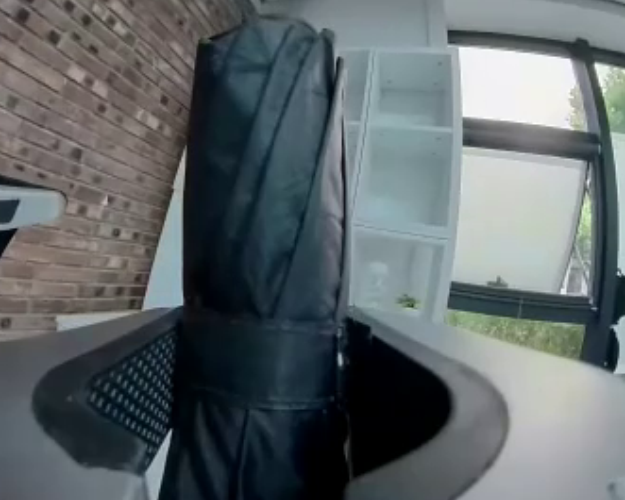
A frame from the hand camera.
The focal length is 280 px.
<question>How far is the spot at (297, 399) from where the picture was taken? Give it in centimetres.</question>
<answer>Depth: 9.6cm.</answer>
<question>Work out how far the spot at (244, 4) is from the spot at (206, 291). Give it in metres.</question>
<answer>The distance is about 1.847m.</answer>
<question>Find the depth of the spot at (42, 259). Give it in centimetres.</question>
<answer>Somewhere near 68.2cm.</answer>
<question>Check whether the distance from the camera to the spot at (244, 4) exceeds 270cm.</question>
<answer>no</answer>
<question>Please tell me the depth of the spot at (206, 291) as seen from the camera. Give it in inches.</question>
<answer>Close to 3.7in.</answer>
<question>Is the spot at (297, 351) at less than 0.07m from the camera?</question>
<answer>no</answer>
